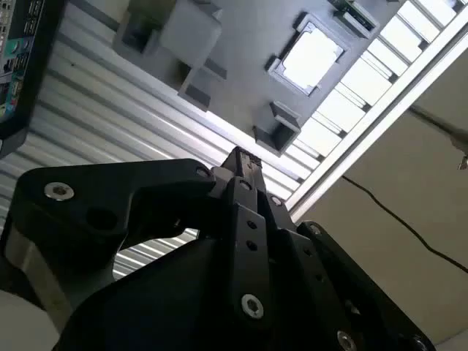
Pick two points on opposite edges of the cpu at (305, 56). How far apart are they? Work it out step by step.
True size ~ 4.3 cm
Edges: (293, 46), (326, 72)
Apparent size = sqrt((326 - 293)**2 + (72 - 46)**2) = 42 px
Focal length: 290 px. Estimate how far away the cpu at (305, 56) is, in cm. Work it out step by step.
Depth = focal length * true size / apparent size = 290 * 4.3 / 42 = 29.7 cm
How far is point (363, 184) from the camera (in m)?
1.394
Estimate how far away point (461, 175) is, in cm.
136.0
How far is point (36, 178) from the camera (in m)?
0.070
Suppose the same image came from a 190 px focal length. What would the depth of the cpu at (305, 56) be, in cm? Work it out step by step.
Depth = focal length * true size / apparent size = 190 * 4.3 / 42 = 19.5 cm
